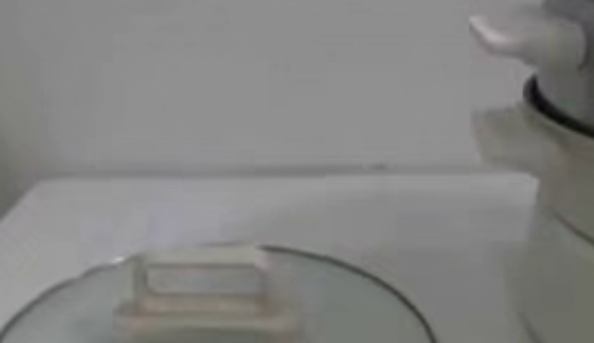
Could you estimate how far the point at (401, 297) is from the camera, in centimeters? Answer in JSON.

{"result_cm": 51.6}

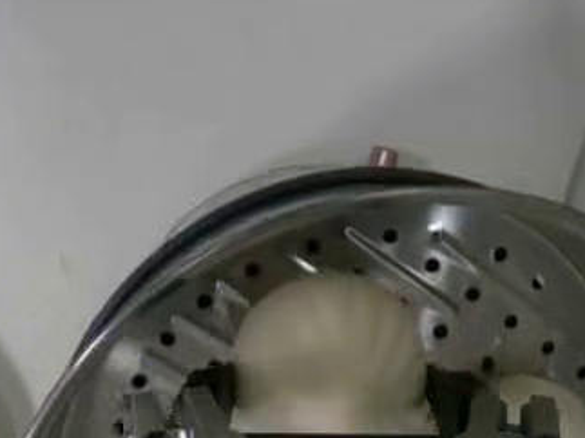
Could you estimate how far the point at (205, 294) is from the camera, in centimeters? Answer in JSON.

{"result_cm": 25.4}

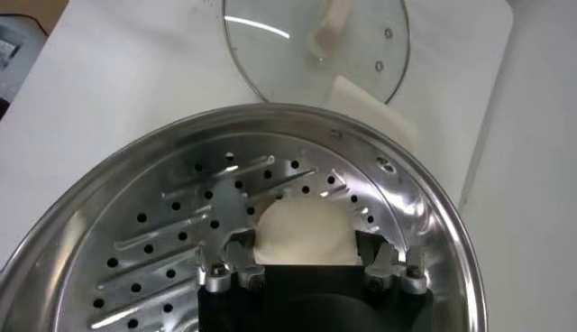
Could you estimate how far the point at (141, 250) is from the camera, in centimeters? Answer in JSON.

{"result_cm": 21.1}

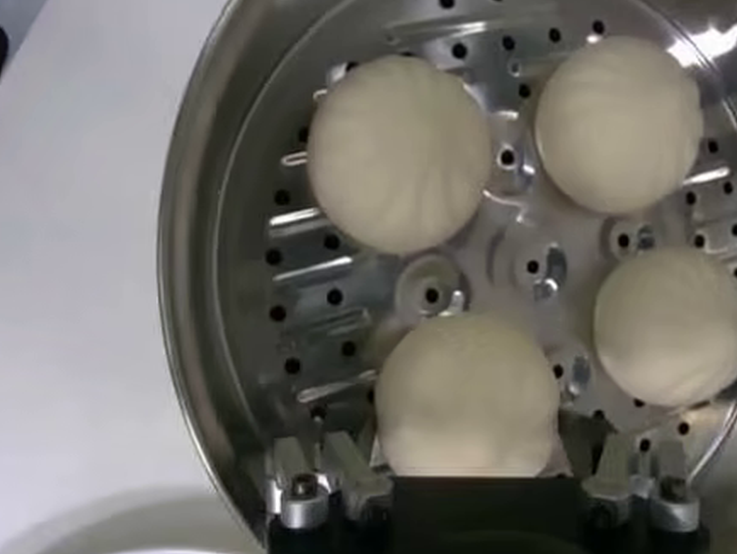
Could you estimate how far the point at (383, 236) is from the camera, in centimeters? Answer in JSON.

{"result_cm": 21.5}

